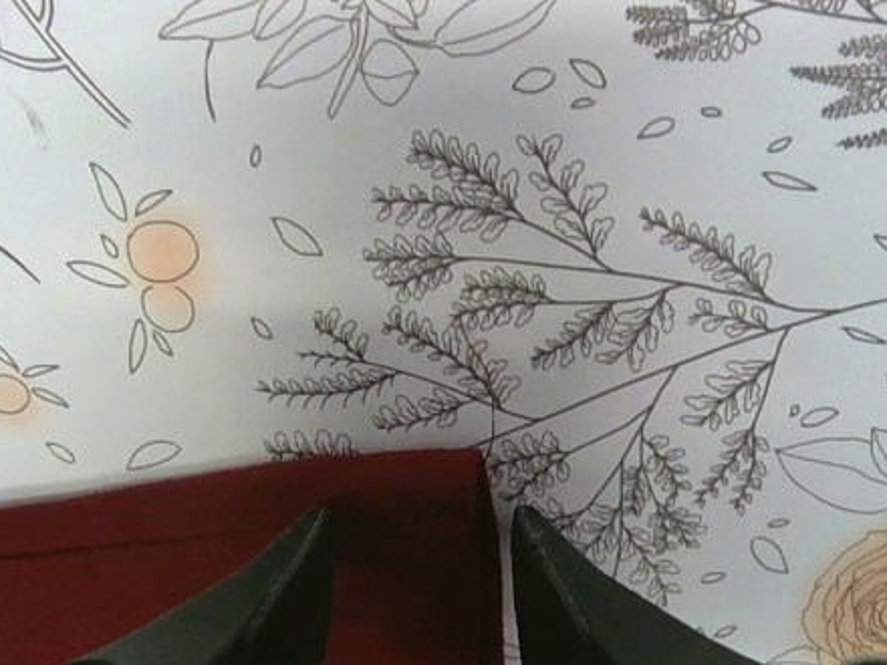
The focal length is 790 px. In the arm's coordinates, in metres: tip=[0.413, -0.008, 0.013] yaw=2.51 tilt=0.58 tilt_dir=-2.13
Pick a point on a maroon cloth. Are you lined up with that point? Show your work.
Maroon cloth: at (9, 593)
Spot straight below the gripper: (421, 516)
Error right in the picture ≈ -0.085 m
Error up in the picture ≈ -0.019 m
Picture right, in the arm's axes = (cos(yaw), sin(yaw)) = (cos(2.51), sin(2.51)) = (-0.807, 0.590)
Picture up, in the arm's axes = (-sin(yaw), cos(yaw)) = (-0.590, -0.807)
Move = error right * picture right + error up * picture up = -0.085 * (-0.807, 0.590) + (-0.019) * (-0.590, -0.807) = (0.080, -0.035) m
Target = tip + move = (0.413, -0.008) + (0.080, -0.035) = (0.493, -0.043) m
Length of the move = sqrt(0.080^2 + (-0.035)^2) = 0.087 m
Lined up (within 0.02 m)? 0.087 >= 0.02, so no
